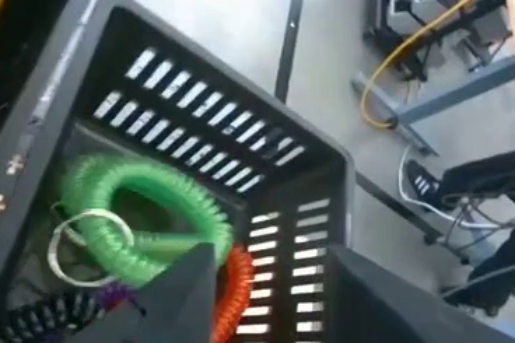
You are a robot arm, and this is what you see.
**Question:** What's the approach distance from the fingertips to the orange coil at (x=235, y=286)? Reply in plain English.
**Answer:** The gripper's remaining advance to be level with the orange coil at (x=235, y=286) is 5.7 centimetres.

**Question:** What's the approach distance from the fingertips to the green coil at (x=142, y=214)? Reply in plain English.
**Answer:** The gripper's remaining advance to be level with the green coil at (x=142, y=214) is 5.9 centimetres.

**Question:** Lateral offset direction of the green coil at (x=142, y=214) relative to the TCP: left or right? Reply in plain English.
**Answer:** The side of the gripper that the green coil at (x=142, y=214) is on is the left.

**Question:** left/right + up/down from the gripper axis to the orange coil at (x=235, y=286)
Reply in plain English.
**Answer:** To line the gripper up with the orange coil at (x=235, y=286) in its own frame, it should move 1.1 centimetres left and 4.5 centimetres down.

